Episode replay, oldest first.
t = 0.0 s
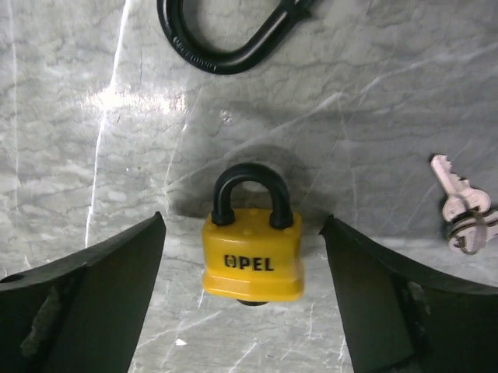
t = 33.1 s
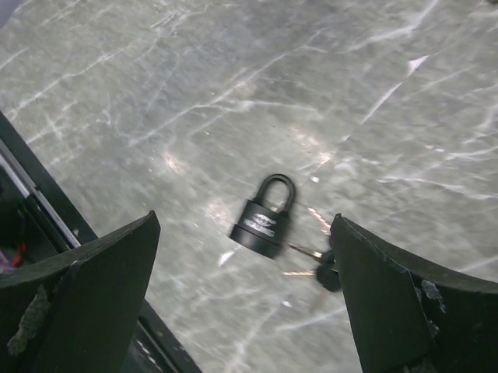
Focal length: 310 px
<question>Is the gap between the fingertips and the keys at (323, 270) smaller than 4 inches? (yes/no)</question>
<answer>no</answer>
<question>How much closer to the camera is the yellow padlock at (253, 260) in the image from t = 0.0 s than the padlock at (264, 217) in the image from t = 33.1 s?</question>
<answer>7.6 inches</answer>
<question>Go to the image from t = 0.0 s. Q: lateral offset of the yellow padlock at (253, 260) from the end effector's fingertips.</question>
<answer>0.2 inches to the right</answer>
